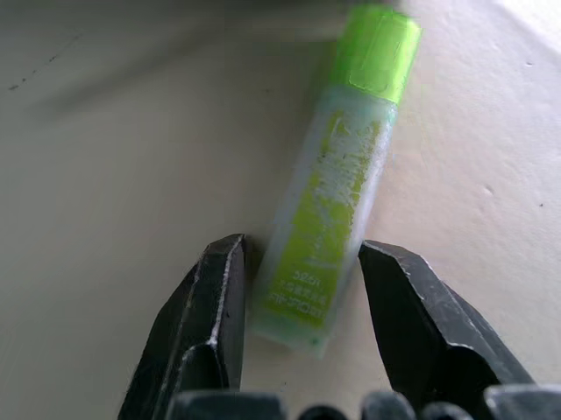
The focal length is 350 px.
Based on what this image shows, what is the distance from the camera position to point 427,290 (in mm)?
68

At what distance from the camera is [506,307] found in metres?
0.103

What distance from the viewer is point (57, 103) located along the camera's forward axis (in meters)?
0.111

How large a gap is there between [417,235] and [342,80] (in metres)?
0.052

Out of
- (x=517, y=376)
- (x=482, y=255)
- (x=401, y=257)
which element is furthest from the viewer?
(x=482, y=255)

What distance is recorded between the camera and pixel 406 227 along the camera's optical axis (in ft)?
0.351

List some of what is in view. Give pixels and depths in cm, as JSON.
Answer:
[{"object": "highlighter", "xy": [337, 184], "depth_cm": 9.3}]

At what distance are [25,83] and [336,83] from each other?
0.101 metres

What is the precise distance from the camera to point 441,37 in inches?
4.64

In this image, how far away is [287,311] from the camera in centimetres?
9.0

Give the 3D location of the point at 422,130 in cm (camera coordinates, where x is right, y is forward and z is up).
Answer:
(4.8, 11.3, 2.6)

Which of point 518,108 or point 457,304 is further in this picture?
point 518,108

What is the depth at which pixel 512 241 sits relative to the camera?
4.24 inches

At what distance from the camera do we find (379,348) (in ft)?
0.264

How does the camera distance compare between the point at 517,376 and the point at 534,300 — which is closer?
the point at 517,376

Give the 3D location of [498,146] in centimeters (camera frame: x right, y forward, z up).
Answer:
(7.4, 11.4, 2.1)

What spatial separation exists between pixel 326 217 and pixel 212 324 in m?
0.043
